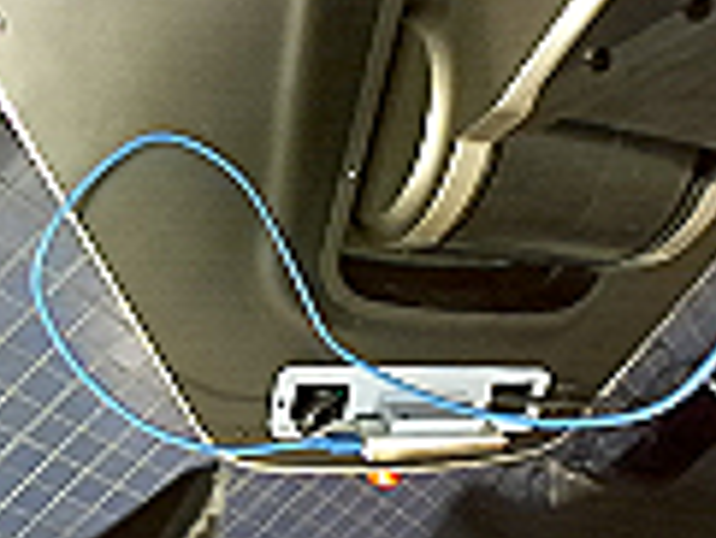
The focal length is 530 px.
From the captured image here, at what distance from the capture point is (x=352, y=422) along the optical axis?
14.31 inches

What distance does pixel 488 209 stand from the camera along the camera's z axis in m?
0.262

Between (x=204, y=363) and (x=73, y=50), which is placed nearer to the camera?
(x=73, y=50)

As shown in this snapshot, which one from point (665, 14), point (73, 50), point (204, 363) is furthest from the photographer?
point (204, 363)

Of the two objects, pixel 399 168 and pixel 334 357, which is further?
pixel 334 357

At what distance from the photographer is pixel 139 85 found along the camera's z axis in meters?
0.257

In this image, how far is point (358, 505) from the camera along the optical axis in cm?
99.4

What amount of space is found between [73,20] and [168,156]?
7.5 centimetres

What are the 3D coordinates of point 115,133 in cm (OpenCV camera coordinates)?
(-12.3, -6.9, 25.9)

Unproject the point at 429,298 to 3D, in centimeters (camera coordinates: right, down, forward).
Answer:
(4.5, 1.9, 35.3)

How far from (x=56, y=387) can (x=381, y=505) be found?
650mm

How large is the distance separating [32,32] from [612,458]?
1.301 m

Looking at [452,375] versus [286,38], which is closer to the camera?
[286,38]

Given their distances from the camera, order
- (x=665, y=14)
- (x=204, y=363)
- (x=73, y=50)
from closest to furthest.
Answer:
(x=665, y=14) → (x=73, y=50) → (x=204, y=363)

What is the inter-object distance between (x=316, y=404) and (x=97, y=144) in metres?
0.210

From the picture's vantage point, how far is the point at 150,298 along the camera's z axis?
29.1 centimetres

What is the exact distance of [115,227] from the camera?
0.271 m

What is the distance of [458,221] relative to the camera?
10.33 inches

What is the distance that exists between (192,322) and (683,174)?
10.83 inches

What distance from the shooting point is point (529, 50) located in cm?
20.3

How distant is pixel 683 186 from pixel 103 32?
302 mm

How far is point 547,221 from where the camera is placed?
0.280 metres

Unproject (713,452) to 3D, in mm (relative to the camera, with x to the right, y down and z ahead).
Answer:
(631, 330, 1021)
